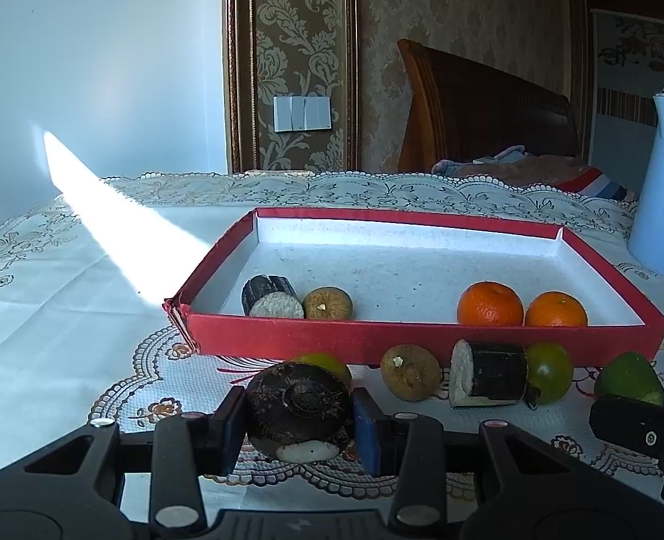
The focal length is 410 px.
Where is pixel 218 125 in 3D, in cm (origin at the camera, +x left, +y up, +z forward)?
(24.9, 32.9, 86.4)

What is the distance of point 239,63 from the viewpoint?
2.683 feet

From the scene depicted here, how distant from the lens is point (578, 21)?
2.140m

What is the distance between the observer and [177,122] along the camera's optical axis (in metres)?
0.837

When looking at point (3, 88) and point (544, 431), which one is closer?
point (544, 431)

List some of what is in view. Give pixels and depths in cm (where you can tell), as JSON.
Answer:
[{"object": "dark cut stick", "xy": [490, 379], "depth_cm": 17.9}, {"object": "brown round fruit", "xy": [328, 304], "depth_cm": 23.9}, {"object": "green citrus", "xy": [323, 363]}, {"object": "red tray", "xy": [413, 337], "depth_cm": 20.5}, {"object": "dark round water chestnut", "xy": [298, 407]}]

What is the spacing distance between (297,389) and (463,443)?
6.4 cm

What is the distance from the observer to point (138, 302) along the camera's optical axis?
0.276 metres

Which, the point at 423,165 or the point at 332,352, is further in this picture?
the point at 423,165

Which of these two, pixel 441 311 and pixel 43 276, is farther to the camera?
pixel 43 276

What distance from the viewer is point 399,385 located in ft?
0.632

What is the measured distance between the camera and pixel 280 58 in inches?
35.07

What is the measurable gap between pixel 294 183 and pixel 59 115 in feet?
1.760

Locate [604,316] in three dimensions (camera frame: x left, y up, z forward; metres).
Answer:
(-0.220, -0.033, 0.275)

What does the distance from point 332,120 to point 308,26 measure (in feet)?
0.870

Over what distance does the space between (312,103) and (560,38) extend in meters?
2.179

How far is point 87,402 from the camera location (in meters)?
0.179

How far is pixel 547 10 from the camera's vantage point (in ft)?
6.079
